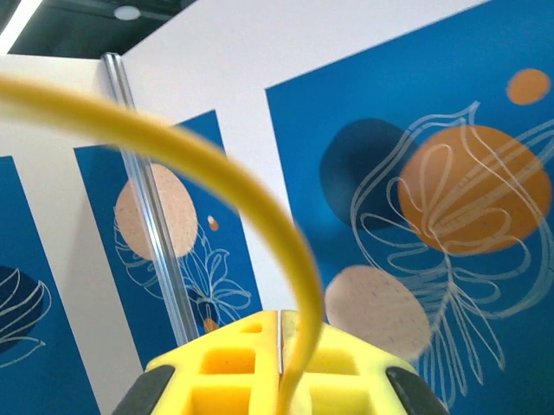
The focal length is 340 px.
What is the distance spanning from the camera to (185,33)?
63.0 cm

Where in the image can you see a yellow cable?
[217, 165]

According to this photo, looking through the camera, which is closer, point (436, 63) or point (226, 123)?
point (436, 63)

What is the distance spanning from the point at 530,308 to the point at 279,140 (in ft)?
1.338

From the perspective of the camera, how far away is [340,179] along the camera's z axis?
0.509 m

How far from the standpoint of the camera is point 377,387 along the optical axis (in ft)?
0.190

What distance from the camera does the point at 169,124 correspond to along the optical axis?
2.373ft

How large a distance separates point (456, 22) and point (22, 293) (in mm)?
801

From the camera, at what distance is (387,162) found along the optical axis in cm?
46.0

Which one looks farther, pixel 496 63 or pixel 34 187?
pixel 34 187

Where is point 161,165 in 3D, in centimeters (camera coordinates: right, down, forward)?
(-26.0, -9.6, 77.7)

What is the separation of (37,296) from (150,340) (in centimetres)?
26.8

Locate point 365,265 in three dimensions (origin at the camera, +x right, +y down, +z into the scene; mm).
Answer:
(138, 89, 519)

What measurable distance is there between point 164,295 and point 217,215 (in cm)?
28.5

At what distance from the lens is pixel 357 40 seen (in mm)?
444

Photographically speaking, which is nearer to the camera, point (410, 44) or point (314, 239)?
point (410, 44)

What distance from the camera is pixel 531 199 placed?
0.370 metres

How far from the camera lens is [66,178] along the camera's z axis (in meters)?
0.693
